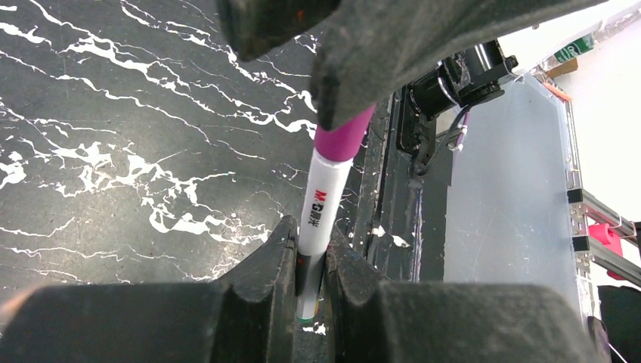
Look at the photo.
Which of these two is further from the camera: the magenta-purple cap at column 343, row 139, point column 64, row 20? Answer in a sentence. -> When the magenta-purple cap at column 343, row 139 and point column 64, row 20 are compared by camera distance, the farther is point column 64, row 20.
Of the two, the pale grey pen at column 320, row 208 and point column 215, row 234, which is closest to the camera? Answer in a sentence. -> Of the pale grey pen at column 320, row 208 and point column 215, row 234, the shallower in depth is the pale grey pen at column 320, row 208.
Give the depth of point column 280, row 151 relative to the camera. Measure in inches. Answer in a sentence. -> Looking through the camera, point column 280, row 151 is about 14.4 in away.
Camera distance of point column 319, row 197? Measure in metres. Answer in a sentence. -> Along the camera's viewing axis, point column 319, row 197 is 0.093 m out.
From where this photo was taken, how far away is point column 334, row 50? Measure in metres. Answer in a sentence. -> The distance between the lens and point column 334, row 50 is 0.036 m.
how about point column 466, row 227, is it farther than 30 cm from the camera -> Yes
